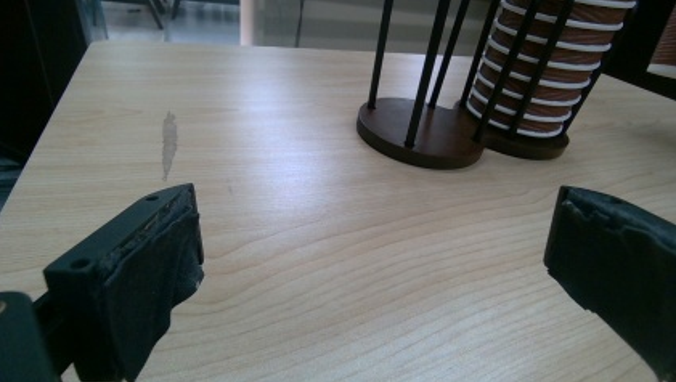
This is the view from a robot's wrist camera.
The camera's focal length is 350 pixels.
whats closer to the camera the spot at pixel <196, 18> or the spot at pixel <448, 177> the spot at pixel <448, 177>
what depth is the spot at pixel <18, 247> at roughly 151 mm
Work out whether the spot at pixel <594, 50> or the spot at pixel <233, 45> is the more distant one. the spot at pixel <233, 45>
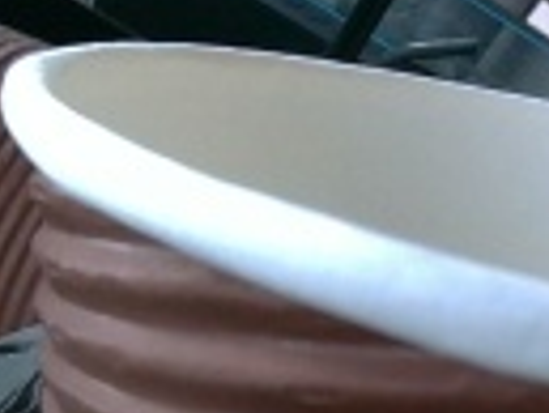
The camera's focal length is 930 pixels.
whats closer to the camera the spot at pixel <265, 70> or the spot at pixel <236, 31> the spot at pixel <265, 70>
what depth is the spot at pixel <2, 215> at roughly 206 mm
Work out whether the spot at pixel <31, 308> or the spot at pixel <397, 36> is the more distant one. the spot at pixel <397, 36>
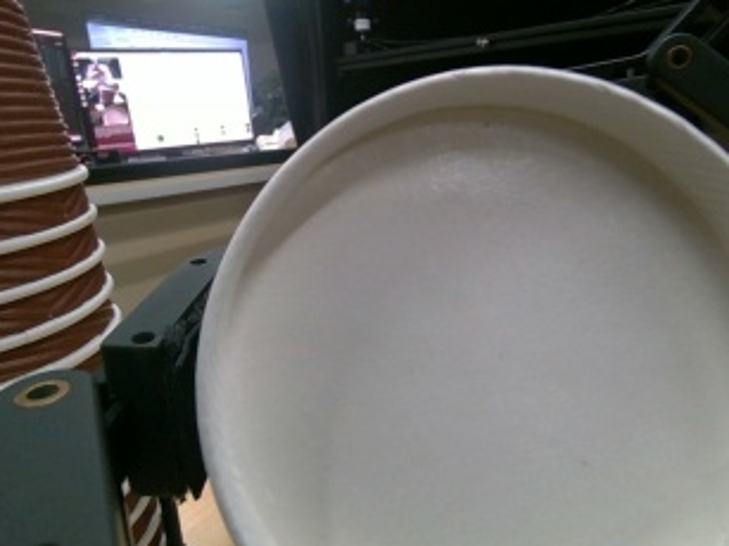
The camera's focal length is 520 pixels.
whats closer to the camera the spot at pixel <72, 155> or the spot at pixel <324, 395> the spot at pixel <324, 395>
what depth is the spot at pixel <267, 122> at roughly 2244 mm
Work out whether the spot at pixel <528, 48> or the spot at pixel <421, 176> is the more distant one. the spot at pixel <528, 48>
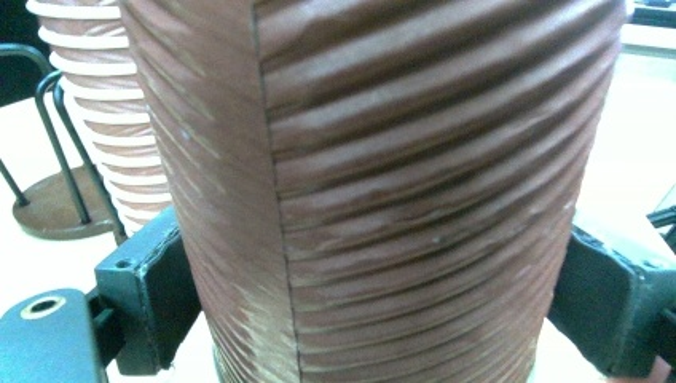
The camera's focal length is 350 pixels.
whats closer to the camera the spot at pixel <227, 331> or the spot at pixel <93, 24> the spot at pixel <227, 331>
what depth is the spot at pixel <622, 288> at roughly 65 mm
Work out whether the spot at pixel <72, 367> or the spot at pixel <589, 347> is the more distant one. the spot at pixel <589, 347>
